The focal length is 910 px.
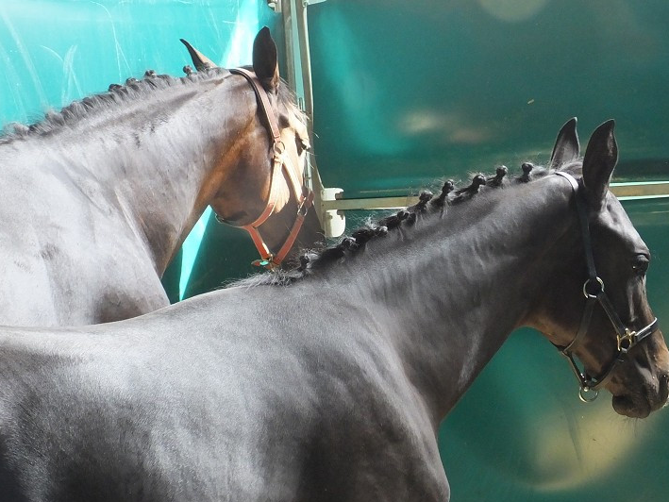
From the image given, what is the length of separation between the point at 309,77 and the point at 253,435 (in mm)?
2721

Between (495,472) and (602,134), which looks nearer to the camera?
(602,134)

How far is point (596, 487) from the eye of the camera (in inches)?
143

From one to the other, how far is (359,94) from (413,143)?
1.18 feet

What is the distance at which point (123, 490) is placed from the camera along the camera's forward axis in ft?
5.11

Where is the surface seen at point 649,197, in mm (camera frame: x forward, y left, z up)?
(3427, -1181, 199)

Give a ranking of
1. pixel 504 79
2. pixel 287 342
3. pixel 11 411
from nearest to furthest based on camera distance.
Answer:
1. pixel 11 411
2. pixel 287 342
3. pixel 504 79

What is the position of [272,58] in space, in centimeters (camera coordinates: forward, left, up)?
(354, 24, 75)

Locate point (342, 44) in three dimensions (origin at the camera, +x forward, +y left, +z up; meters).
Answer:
(4.12, -0.03, 0.93)

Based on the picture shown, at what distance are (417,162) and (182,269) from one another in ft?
3.67

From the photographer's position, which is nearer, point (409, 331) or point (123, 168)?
point (409, 331)

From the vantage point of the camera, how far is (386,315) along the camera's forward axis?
7.32 ft

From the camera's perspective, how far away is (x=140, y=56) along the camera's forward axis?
12.6 feet

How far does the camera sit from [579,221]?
2.41 metres

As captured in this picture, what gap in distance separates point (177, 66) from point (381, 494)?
2.57m

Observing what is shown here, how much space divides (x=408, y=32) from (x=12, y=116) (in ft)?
5.45

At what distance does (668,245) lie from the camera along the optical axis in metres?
3.41

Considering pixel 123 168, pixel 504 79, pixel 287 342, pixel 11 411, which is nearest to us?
pixel 11 411

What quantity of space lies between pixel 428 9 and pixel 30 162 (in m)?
1.83

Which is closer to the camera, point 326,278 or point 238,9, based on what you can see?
point 326,278

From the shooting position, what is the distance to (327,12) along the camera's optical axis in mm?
4161

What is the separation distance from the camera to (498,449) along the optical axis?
12.6ft

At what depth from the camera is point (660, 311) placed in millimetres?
3430
